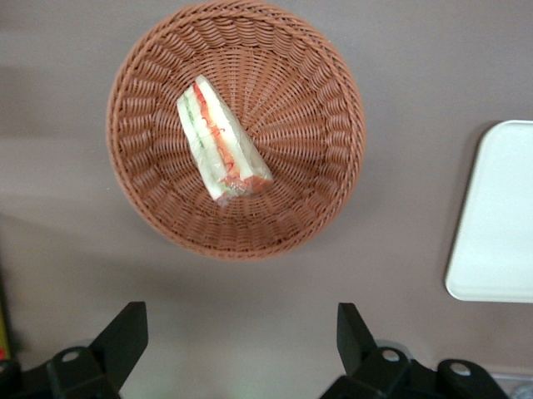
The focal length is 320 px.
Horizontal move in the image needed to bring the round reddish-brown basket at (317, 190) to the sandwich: left.
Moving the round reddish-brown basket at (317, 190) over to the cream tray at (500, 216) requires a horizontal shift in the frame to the right.
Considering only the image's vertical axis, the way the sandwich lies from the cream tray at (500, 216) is up.
